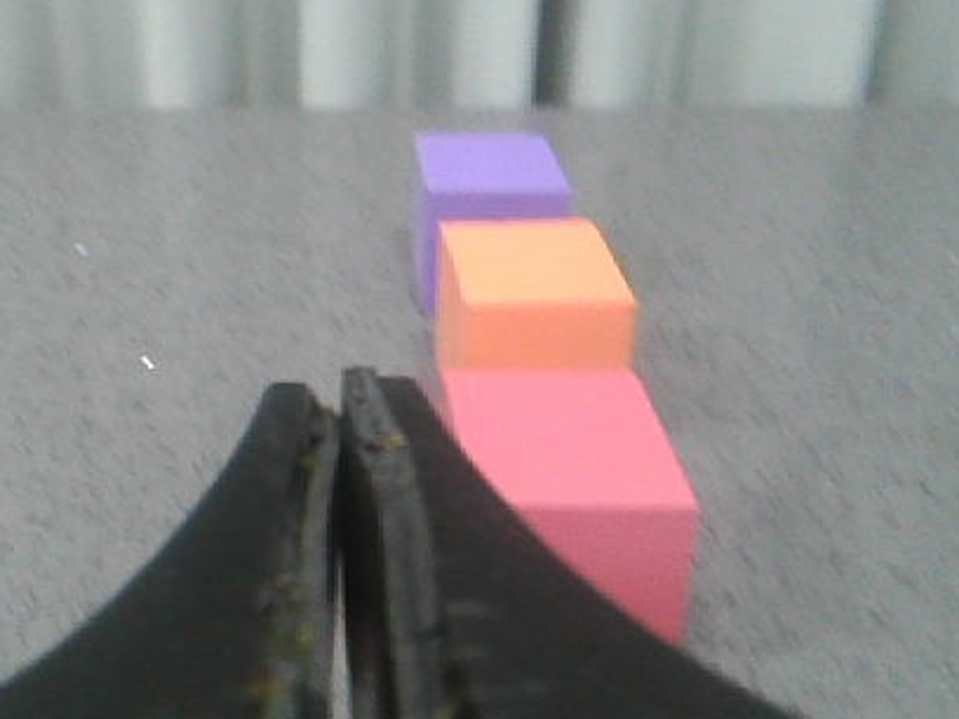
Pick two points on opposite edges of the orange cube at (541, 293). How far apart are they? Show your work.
Real size: about 7.2 cm
Opposite edges: (438, 293), (633, 293)
Size in the image = 633 - 438 = 195 px
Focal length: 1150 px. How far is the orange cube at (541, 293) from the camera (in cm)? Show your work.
Distance from the camera = focal length * real size / size in the image = 1150 * 7.2 / 195 = 42.5 cm
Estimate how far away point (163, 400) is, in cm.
43.7
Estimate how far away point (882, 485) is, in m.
0.397
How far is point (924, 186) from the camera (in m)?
0.613
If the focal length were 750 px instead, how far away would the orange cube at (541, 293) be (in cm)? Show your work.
Distance from the camera = focal length * real size / size in the image = 750 * 7.2 / 195 = 27.7 cm
